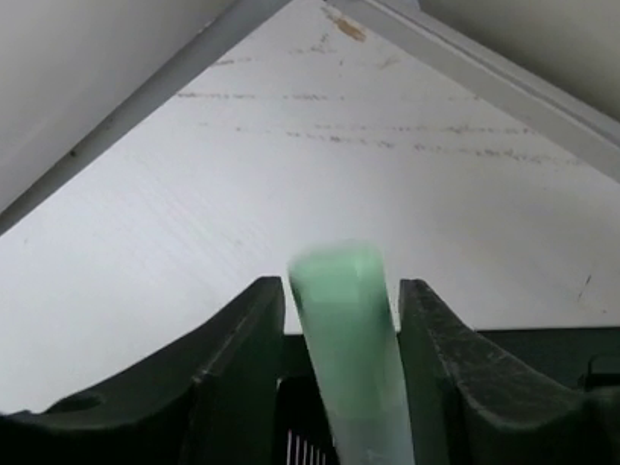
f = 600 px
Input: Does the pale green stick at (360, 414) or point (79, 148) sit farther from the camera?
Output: Point (79, 148).
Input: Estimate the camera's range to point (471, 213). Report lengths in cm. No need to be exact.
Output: 34cm.
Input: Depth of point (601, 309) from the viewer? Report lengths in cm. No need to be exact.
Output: 30cm.
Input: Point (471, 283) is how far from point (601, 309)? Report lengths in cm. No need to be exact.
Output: 7cm.
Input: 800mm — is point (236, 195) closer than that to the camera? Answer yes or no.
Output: Yes.
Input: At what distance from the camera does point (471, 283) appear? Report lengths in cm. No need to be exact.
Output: 32cm.
